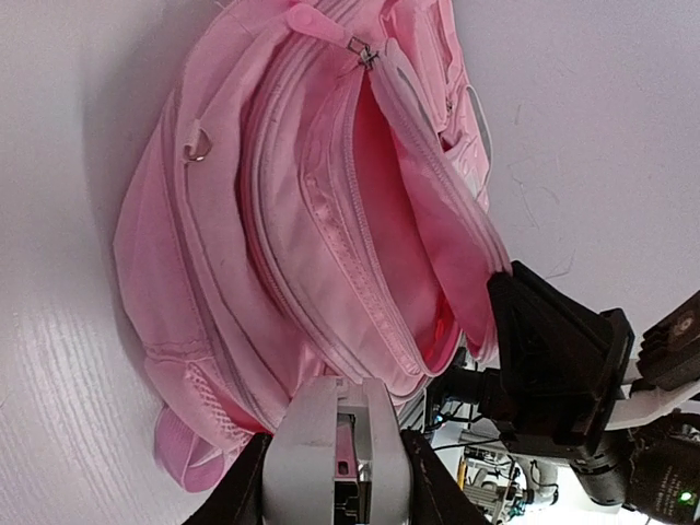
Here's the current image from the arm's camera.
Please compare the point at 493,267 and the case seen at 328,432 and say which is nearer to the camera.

the case seen at 328,432

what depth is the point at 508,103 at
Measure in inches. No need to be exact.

26 inches

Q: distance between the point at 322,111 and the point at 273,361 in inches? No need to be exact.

5 inches

